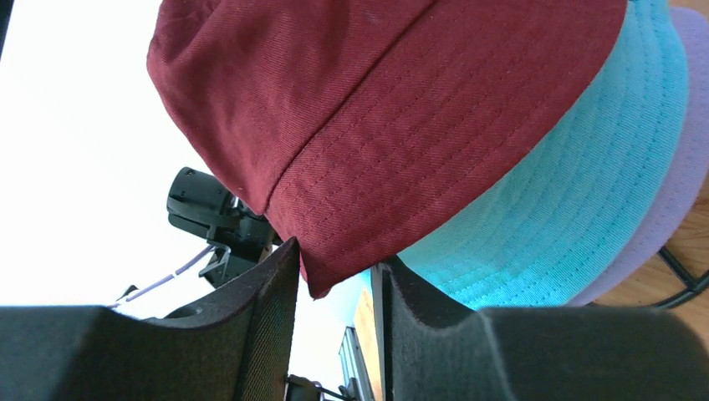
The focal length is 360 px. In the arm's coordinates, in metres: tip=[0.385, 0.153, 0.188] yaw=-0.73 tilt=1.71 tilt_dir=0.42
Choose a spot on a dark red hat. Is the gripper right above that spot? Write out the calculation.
Dark red hat: pixel (358, 108)
Going straight down, the gripper lands at: (495, 291)
Error right in the image ~ 0.056 m (measured in the arm's xy plane; from this camera angle, the point appears left of the landing spot)
Error up in the image ~ -0.005 m (measured in the arm's xy plane; from this camera angle, the point appears above the landing spot)
Image right, in the arm's axes = (cos(yaw), sin(yaw)) = (cos(-0.73), sin(-0.73)) = (0.745, -0.667)
Image up, in the arm's axes = (-sin(yaw), cos(yaw)) = (0.667, 0.745)
Move = error right * image right + error up * image up = 0.056 * (0.745, -0.667) + (-0.005) * (0.667, 0.745) = (0.038, -0.041) m
Target = tip + move = (0.385, 0.153) + (0.038, -0.041) = (0.423, 0.112) m
Distance to move = sqrt(0.038**2 + (-0.041)**2) = 0.056 m
Lined up (within 0.02 m)? 0.056 >= 0.02, so no
